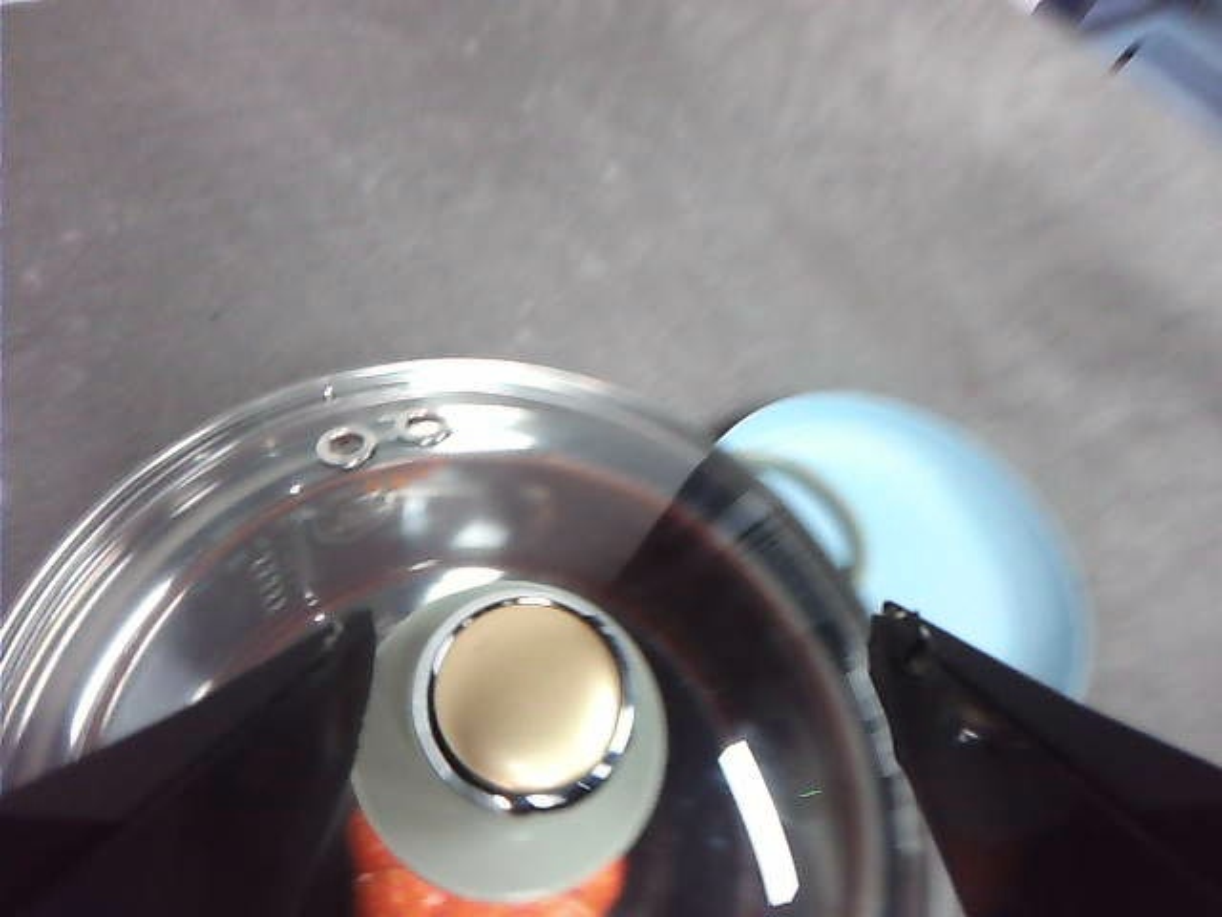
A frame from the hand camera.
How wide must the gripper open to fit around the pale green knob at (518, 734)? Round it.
I'd say 4 centimetres.

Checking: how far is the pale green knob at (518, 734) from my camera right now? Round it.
Somewhere near 18 centimetres.

